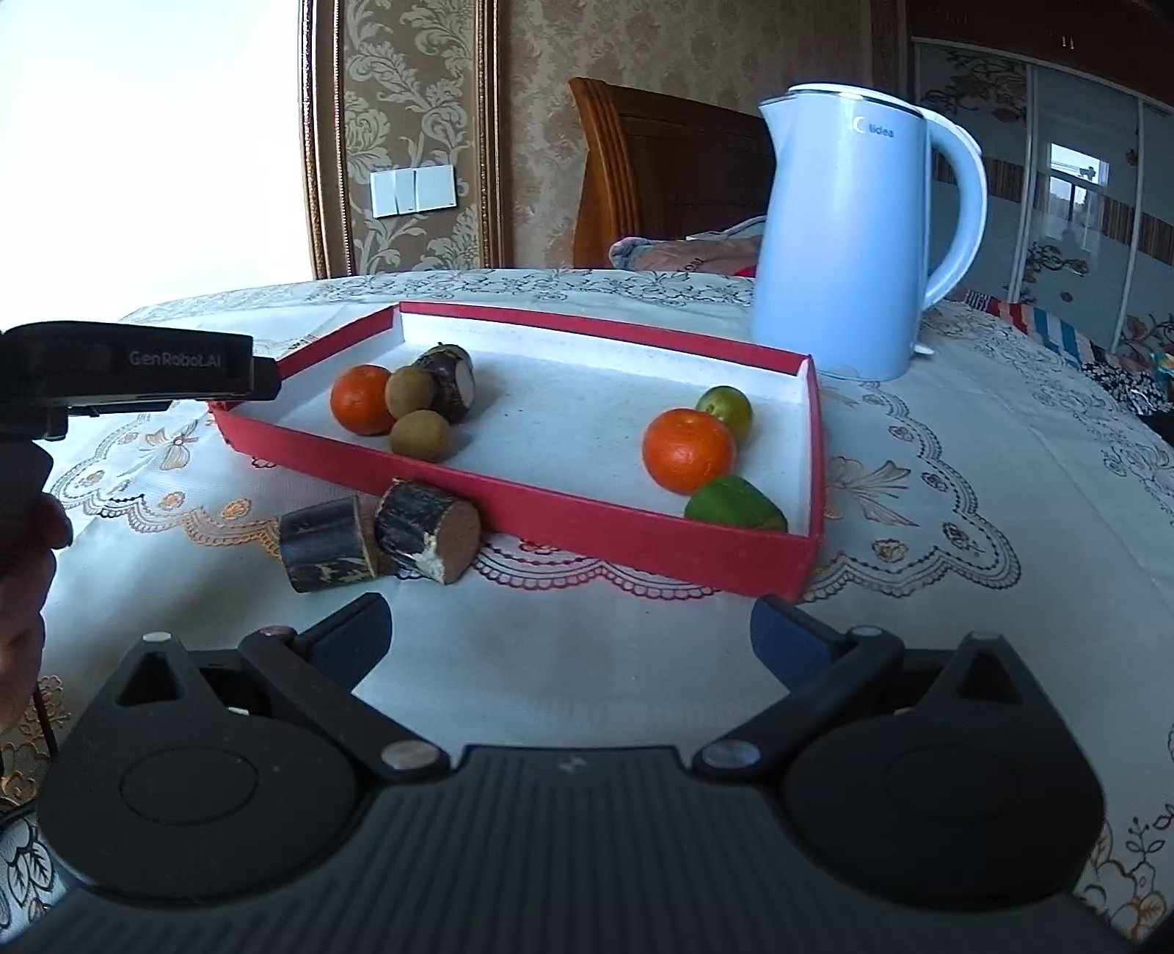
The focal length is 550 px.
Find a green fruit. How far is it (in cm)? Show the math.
Position in the image: (731, 501)
Edge pixels: (693, 494), (778, 507)
Size in pixels = sqrt((778 - 693)^2 + (507 - 494)^2) = 86 px
Actual size ≈ 3.4 cm
Depth = focal length * actual size / size in pixels = 550 * 3.4 / 86 = 21.7 cm
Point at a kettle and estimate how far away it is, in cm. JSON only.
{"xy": [845, 289], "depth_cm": 36.8}
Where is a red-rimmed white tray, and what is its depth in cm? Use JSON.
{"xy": [548, 461], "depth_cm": 27.8}
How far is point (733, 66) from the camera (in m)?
1.37
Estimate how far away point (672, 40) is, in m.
1.19
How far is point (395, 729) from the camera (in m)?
0.06
